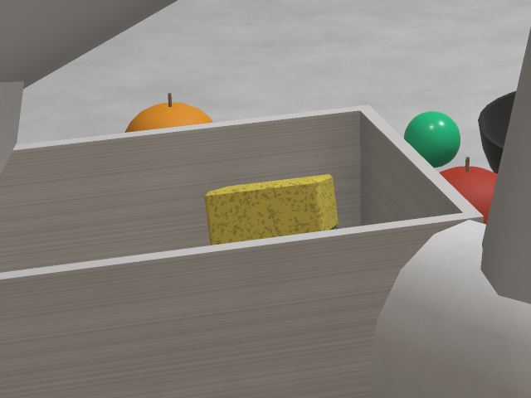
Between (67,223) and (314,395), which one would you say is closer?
(314,395)

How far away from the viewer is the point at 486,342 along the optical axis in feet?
2.794

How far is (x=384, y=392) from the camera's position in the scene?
895 mm

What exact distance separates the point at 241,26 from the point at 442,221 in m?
0.797

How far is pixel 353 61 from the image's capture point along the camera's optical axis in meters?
1.760

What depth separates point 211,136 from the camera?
1.253 meters

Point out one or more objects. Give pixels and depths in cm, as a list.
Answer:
- ball (434,137): 148.7 cm

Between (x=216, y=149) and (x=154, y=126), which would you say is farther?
(x=154, y=126)

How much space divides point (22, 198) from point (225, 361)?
0.209m

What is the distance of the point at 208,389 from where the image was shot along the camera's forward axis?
3.597ft

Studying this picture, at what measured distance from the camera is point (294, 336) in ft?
3.607

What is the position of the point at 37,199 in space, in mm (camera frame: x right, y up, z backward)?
(-141, 0, -1236)

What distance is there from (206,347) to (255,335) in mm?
28

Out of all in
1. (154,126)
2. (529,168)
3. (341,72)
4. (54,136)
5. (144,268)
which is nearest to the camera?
(529,168)

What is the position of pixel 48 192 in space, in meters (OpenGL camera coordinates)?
(-0.134, 0.004, -1.236)

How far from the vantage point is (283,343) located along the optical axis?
109.9cm

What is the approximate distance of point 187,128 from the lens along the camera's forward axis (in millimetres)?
1249

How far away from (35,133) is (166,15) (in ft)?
1.107
